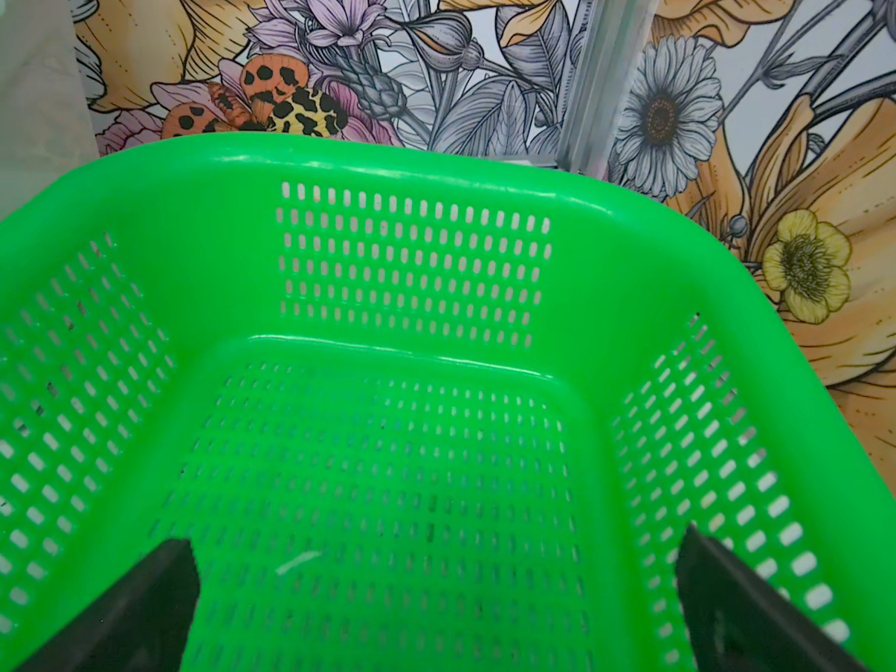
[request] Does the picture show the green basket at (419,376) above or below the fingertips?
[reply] above
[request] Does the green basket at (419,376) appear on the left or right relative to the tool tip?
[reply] left
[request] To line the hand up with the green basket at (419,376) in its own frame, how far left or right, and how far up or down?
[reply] 1.2 centimetres to the left / 6.9 centimetres down
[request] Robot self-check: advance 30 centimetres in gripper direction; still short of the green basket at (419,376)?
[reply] no
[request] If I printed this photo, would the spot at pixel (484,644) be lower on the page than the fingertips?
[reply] yes
